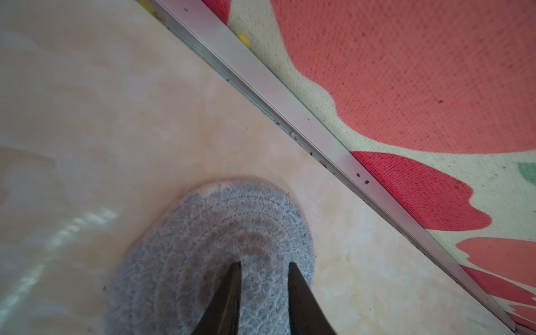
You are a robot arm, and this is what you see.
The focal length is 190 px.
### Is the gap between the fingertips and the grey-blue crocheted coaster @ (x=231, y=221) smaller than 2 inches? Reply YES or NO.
YES

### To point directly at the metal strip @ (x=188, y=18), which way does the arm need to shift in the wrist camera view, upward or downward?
The gripper should go up.

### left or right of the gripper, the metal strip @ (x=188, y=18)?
Left, I think.

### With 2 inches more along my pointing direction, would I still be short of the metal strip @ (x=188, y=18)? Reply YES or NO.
YES

